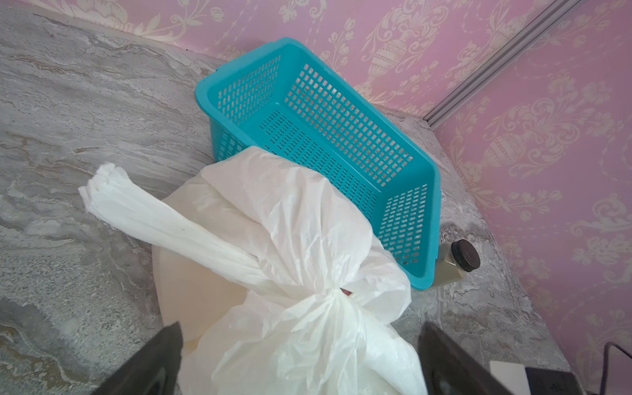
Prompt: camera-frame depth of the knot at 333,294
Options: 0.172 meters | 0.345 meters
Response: 0.172 meters

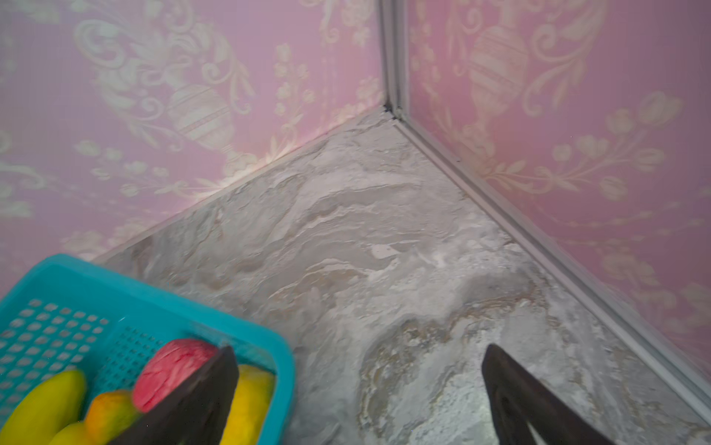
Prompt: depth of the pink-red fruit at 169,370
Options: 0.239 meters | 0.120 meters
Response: 0.239 meters

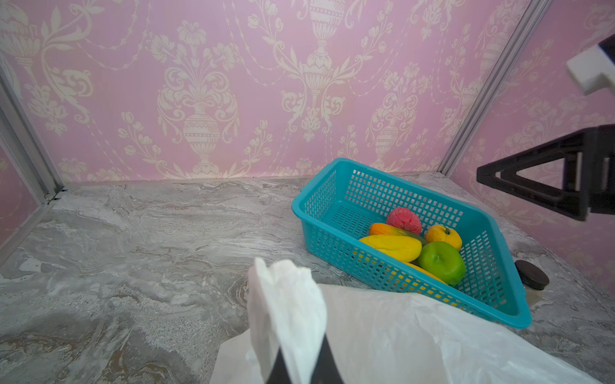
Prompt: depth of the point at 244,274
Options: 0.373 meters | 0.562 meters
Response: 0.373 meters

